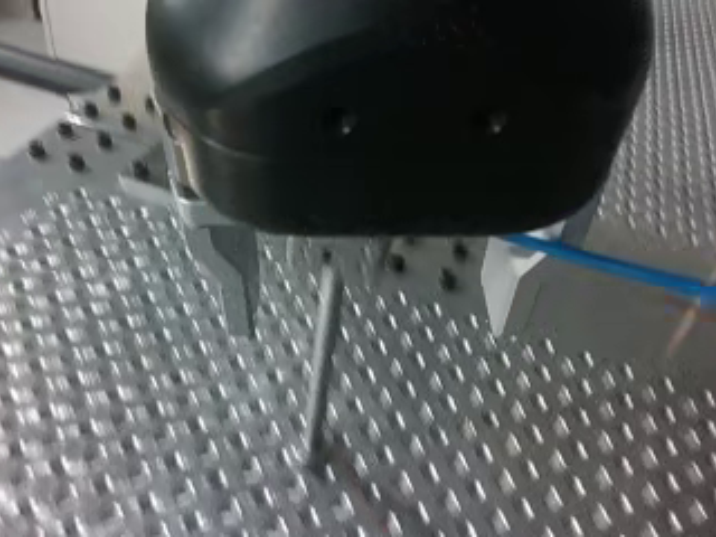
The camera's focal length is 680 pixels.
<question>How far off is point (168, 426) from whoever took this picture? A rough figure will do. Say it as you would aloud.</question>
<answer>two hundred ninety millimetres</answer>
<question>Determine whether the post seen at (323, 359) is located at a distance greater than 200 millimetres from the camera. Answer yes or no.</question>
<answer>yes</answer>
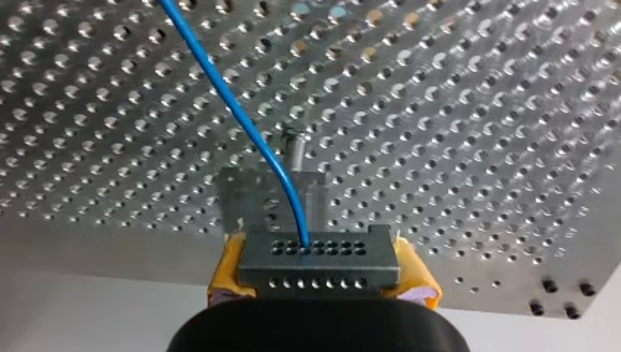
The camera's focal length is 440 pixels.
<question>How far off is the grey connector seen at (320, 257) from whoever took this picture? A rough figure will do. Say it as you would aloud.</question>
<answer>one hundred fourteen millimetres</answer>
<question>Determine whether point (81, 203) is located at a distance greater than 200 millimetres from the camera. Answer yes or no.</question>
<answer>yes</answer>
